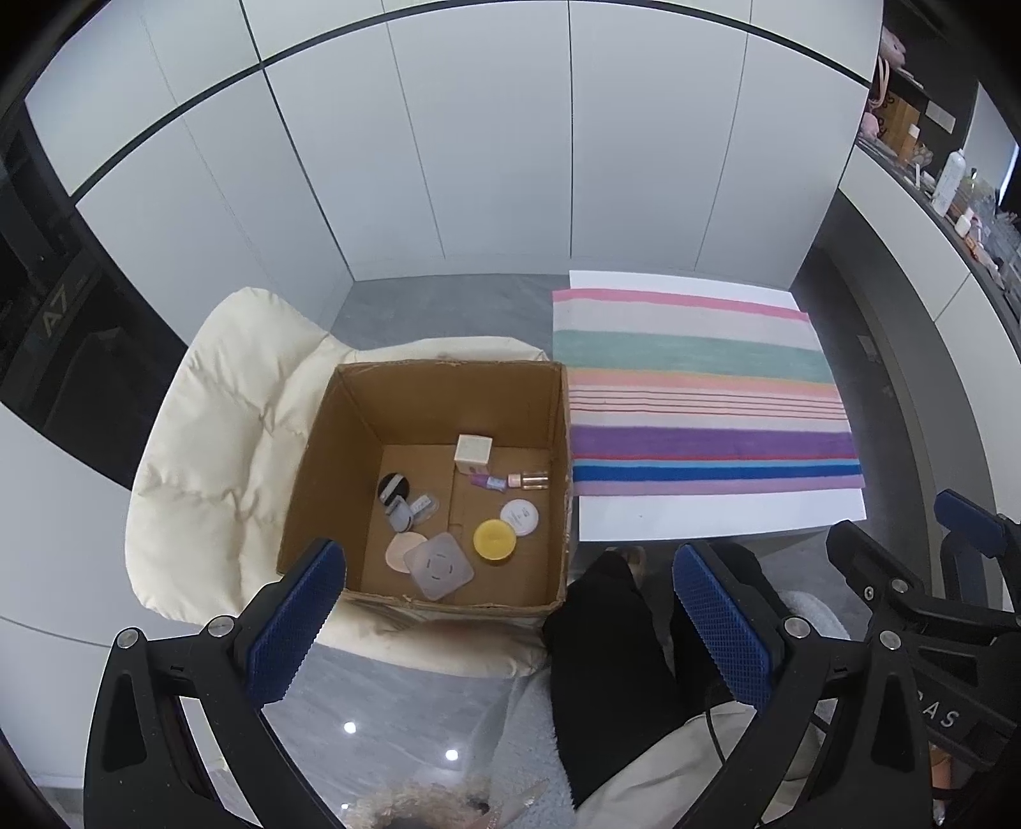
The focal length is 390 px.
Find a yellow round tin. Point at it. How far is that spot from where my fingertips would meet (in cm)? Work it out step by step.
Where the fingertips would meet: at (508, 534), depth ≈ 13.1 cm
Yellow round tin: at (495, 539), depth ≈ 50.2 cm
Forward = object depth - fingertip depth = 50.2 - 13.1 = 37.1 cm
Right of the fingertips ≈ -1.7 cm
Down from the fingertips ≈ 10.6 cm
Total distance = √(forward² + right² + down²) = √(37.1² + (-1.7)² + 10.6²) = 38.6 cm
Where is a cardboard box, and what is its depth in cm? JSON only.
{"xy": [332, 472], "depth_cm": 47.2}
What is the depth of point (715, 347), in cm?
64.6
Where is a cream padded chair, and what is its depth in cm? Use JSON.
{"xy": [217, 447], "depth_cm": 44.0}
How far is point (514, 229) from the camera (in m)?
1.21
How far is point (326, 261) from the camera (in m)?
1.26
